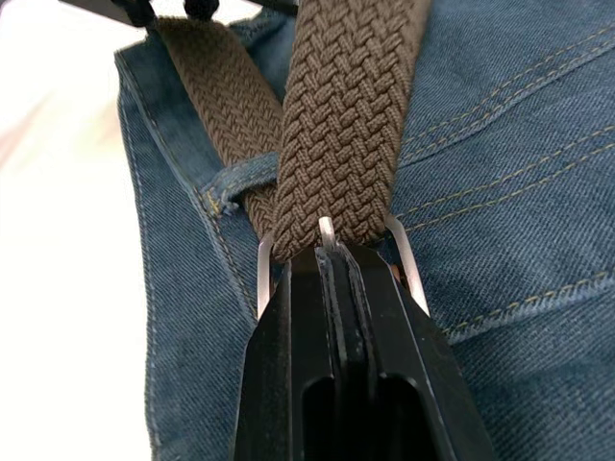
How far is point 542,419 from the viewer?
0.264 feet

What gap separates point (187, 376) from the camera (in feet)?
0.355

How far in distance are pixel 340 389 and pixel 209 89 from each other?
0.134 meters

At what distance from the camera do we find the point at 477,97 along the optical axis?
131 mm

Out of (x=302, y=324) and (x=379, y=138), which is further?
(x=379, y=138)

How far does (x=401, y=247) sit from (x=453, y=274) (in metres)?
0.020

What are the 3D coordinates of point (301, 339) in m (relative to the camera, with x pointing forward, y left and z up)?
(0.060, 0.001, -0.018)

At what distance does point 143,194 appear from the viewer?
0.565 feet

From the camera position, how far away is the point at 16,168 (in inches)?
10.38

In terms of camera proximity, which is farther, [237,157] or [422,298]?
[237,157]

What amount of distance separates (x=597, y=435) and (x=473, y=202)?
0.204 ft

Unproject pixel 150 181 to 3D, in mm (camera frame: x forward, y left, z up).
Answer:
(176, 73, 21)

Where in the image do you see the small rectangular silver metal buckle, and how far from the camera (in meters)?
(404, 260), 0.091 meters

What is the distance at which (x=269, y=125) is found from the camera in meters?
0.141

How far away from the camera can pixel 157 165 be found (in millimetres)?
178

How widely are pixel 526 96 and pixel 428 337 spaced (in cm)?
10.4

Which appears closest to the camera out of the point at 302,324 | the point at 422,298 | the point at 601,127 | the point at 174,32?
the point at 302,324

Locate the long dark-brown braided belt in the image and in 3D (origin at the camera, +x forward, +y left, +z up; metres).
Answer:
(346, 107), at (0.095, -0.010, 0.030)

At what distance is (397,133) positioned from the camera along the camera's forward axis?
97 mm
